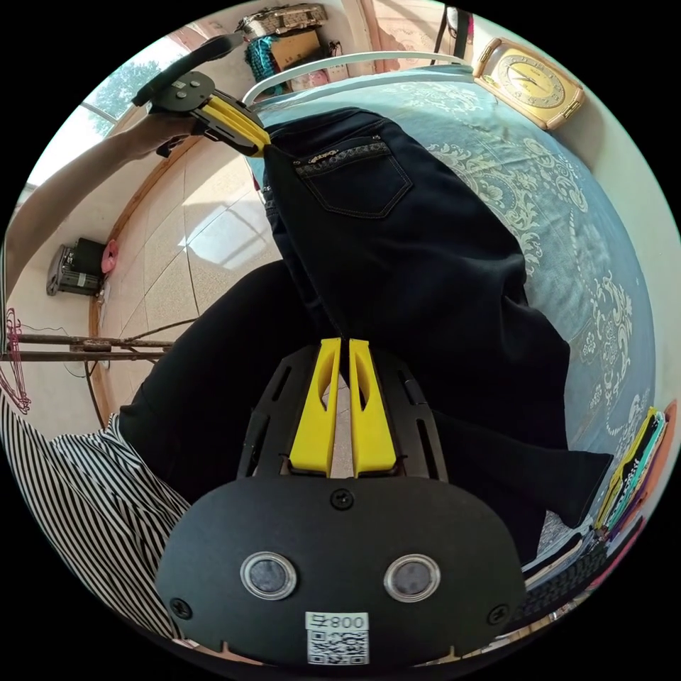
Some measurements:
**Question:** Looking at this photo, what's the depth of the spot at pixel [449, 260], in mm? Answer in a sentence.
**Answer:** In this image, the depth of the spot at pixel [449, 260] is roughly 131 mm.

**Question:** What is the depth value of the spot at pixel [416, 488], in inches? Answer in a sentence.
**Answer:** Looking through the camera, the spot at pixel [416, 488] is about 1.8 in away.

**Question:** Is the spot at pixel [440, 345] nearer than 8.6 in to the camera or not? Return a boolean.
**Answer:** True

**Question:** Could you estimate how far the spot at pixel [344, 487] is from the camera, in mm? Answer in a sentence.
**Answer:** The range from the camera to the spot at pixel [344, 487] is 47 mm.

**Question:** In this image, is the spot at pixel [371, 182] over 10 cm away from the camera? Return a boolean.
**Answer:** True

